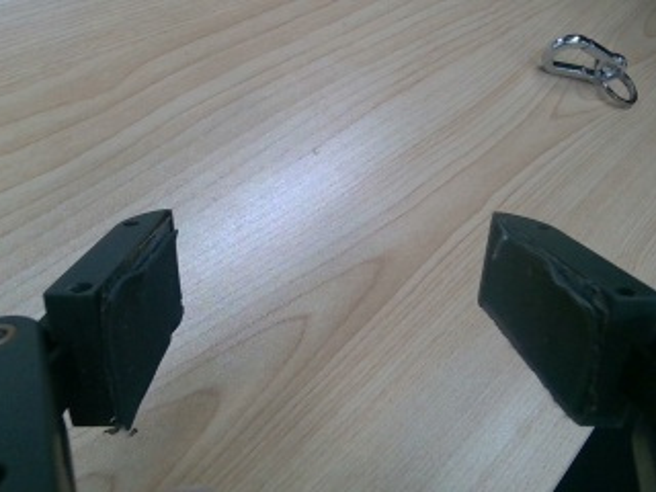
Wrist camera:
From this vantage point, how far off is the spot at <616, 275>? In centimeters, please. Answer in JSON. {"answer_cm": 8.0}
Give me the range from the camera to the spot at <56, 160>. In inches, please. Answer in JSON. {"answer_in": 6.2}
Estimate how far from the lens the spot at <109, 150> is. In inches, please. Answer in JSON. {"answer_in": 6.5}
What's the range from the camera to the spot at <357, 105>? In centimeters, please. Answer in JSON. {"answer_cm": 20.9}
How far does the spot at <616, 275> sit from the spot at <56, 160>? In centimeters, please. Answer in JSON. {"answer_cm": 17.4}
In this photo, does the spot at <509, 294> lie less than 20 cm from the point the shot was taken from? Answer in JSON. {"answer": true}
